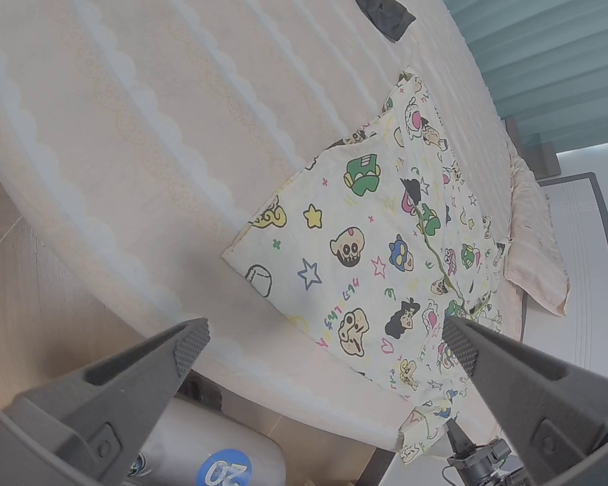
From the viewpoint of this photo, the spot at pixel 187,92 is 6.0 inches away.
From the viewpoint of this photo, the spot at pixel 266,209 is 7.4 inches away.
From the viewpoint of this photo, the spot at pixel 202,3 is 5.9 inches away.
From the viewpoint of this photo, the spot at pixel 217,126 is 6.6 inches away.
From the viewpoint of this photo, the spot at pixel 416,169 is 12.5 inches away.
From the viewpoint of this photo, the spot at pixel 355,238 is 9.8 inches away.
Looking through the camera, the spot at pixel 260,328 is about 7.4 inches away.
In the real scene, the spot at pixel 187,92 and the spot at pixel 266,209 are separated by 4.2 inches, point to point.
